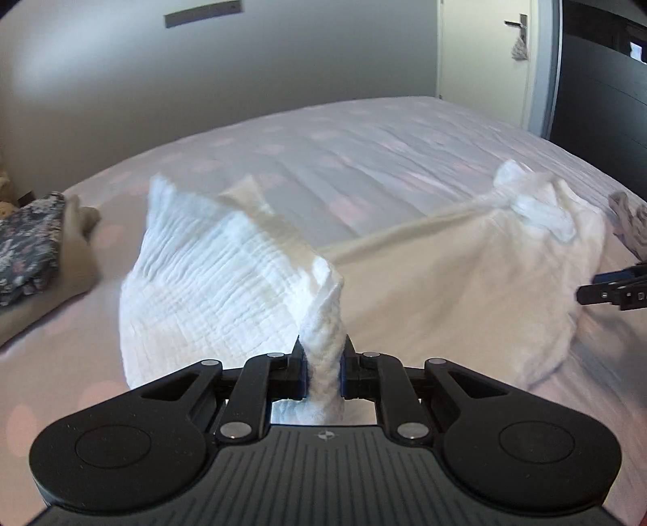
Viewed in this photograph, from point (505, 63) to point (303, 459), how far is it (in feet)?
7.433

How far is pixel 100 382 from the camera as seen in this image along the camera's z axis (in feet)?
0.791

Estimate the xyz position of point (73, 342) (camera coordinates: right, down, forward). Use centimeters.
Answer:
(-31.9, 9.1, 27.6)

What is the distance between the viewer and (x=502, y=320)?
281mm

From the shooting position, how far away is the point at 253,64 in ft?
4.554

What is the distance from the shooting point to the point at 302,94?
5.350ft

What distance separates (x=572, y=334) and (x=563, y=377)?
0.063 meters

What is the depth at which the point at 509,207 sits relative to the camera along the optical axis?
1.293ft

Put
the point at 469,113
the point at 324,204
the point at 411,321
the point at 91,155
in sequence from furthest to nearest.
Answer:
the point at 91,155 → the point at 469,113 → the point at 324,204 → the point at 411,321

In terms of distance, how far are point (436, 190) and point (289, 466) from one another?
0.491 m

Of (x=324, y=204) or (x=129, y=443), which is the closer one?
(x=129, y=443)

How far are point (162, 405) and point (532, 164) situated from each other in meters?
0.788

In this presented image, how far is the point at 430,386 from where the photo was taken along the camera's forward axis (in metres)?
0.086

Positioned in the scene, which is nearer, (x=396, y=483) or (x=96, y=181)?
(x=396, y=483)

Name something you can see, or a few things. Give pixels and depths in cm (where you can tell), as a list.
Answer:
- bed [364, 153]: 58.1 cm
- dark floral fabric [28, 247]
- handle [521, 24]

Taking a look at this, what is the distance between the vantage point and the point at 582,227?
1.275 ft

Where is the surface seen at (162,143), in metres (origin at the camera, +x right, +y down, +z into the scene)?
(-0.927, -0.723, 1.430)

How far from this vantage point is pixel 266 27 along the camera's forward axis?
4.157 ft
